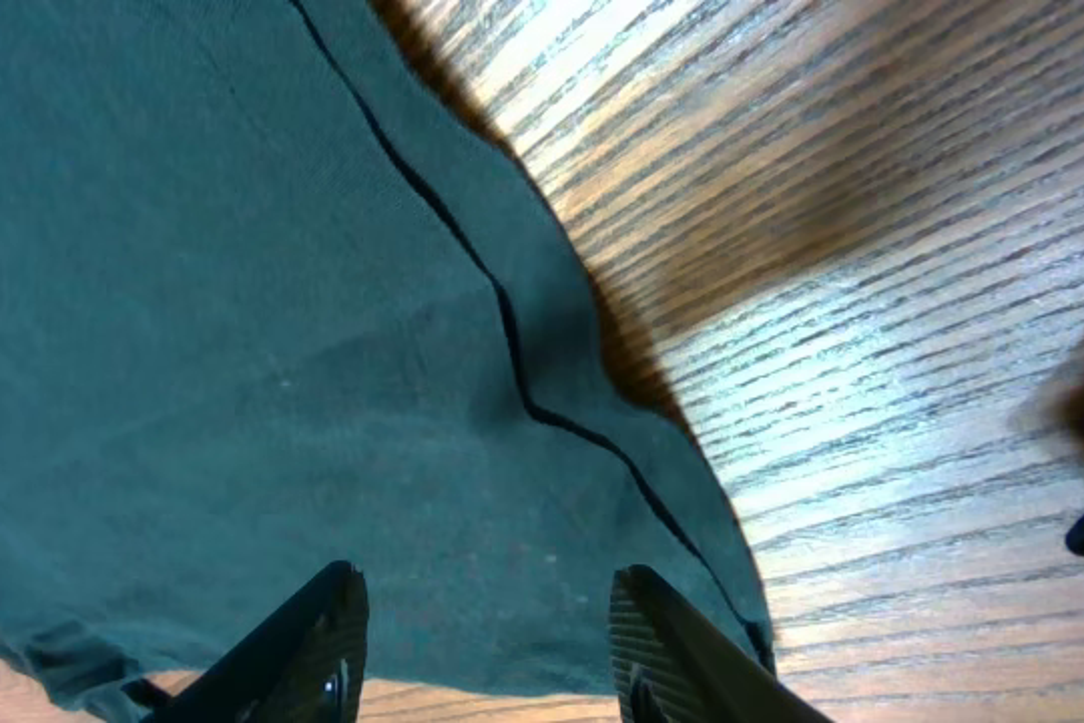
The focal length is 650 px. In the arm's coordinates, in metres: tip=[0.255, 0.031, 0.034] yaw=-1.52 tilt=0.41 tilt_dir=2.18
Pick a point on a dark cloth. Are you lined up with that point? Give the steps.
Dark cloth: pixel (225, 370)
Where the gripper would land: (564, 411)
Gap right in the image ~ -0.087 m
Gap up in the image ~ -0.015 m, ignoring height (the point only appears above the landing spot because of the viewpoint)
Image right, in the arm's axes = (cos(yaw), sin(yaw)) = (cos(-1.52), sin(-1.52)) = (0.051, -0.999)
Image up, in the arm's axes = (-sin(yaw), cos(yaw)) = (0.999, 0.051)
Move = gap right * image right + gap up * image up = -0.087 * (0.051, -0.999) + (-0.015) * (0.999, 0.051) = (-0.019, 0.086) m
Goal = tip + move = (0.255, 0.031) + (-0.019, 0.086) = (0.236, 0.117) m
Distance to move = sqrt((-0.019)**2 + 0.086**2) = 0.088 m
Lined up (within 0.02 m)? 0.088 >= 0.02, so no
